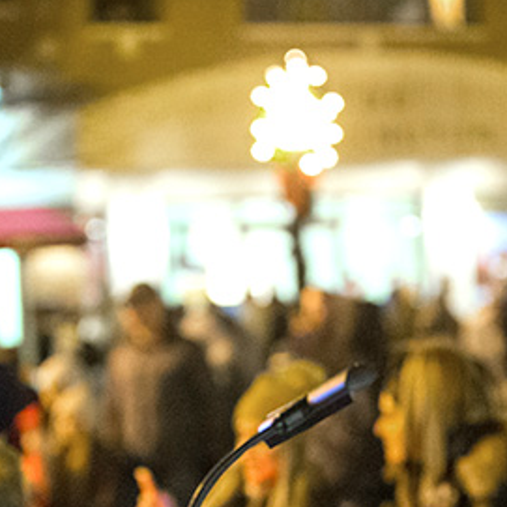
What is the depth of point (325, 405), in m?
2.38
